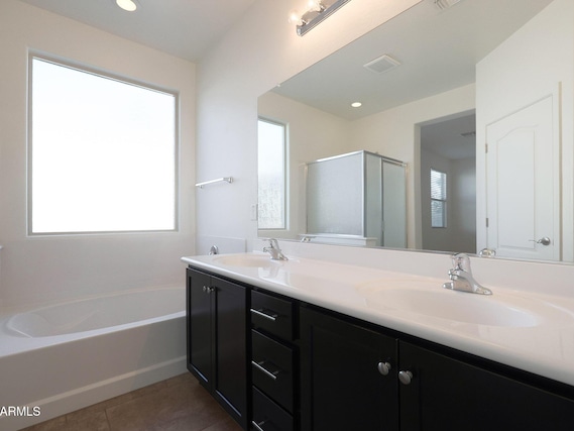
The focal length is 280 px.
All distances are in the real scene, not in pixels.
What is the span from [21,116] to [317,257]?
2439 mm

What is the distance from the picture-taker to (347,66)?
1.48 m

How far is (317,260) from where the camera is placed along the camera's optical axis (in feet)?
5.29

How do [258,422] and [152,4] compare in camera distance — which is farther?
[152,4]

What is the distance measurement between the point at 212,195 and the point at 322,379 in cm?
211

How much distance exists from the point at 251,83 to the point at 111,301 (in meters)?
2.18

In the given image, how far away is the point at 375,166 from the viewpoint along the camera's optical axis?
1.37 meters

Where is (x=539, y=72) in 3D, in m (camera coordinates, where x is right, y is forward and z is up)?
(0.79, 0.86, 0.45)

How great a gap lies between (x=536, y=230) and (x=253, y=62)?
2.07 m

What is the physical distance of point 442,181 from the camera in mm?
1102

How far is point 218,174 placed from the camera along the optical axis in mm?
2597

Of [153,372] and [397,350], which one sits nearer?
[397,350]

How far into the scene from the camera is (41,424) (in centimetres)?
145

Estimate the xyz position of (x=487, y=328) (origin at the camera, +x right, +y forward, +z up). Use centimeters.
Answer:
(43, 59, -24)

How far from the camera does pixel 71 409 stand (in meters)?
1.54

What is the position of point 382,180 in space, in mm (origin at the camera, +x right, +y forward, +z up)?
(465, 1342, 170)

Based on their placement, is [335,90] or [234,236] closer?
[335,90]

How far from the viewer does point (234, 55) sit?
7.84 ft

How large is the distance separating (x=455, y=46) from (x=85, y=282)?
297cm

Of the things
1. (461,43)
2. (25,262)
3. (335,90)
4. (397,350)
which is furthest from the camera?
(25,262)

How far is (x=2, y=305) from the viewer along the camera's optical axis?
2.06m

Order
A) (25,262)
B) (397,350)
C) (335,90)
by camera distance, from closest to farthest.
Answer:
1. (397,350)
2. (335,90)
3. (25,262)

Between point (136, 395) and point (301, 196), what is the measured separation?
157 centimetres
